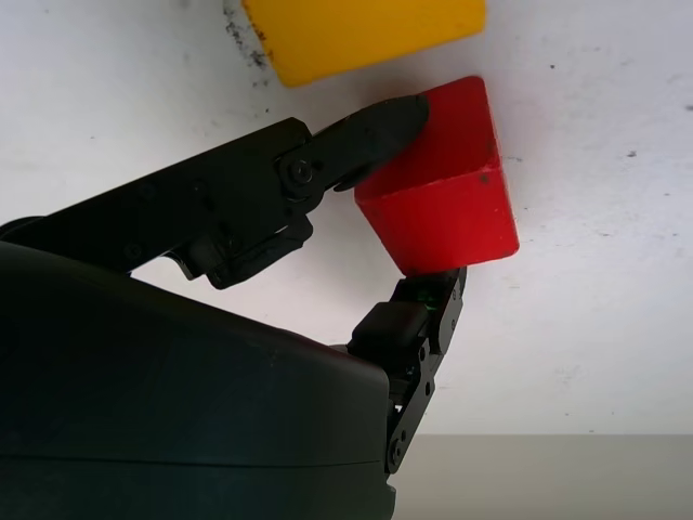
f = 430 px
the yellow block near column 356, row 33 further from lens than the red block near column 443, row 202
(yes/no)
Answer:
no
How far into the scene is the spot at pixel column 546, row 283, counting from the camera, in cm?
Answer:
25 centimeters
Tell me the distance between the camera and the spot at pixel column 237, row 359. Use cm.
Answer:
6 centimeters
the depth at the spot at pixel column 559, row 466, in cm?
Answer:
54 centimeters
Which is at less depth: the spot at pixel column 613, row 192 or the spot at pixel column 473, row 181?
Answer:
the spot at pixel column 473, row 181
